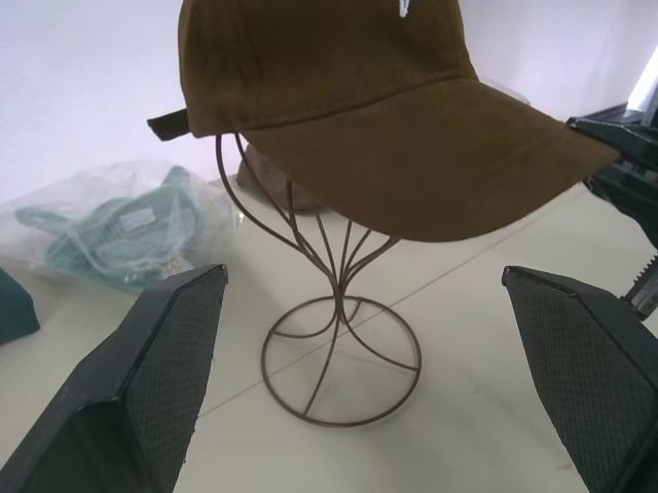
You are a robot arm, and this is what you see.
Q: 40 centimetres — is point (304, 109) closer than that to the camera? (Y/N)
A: Y.
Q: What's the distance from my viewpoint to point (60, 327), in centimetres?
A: The depth is 42.3 centimetres.
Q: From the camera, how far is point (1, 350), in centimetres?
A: Looks like 40.0 centimetres.
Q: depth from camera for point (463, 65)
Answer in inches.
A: Estimated at 8.4 inches.
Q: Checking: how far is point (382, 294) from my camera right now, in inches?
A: I'd say 18.0 inches.
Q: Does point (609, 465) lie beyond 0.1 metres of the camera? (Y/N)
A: N.
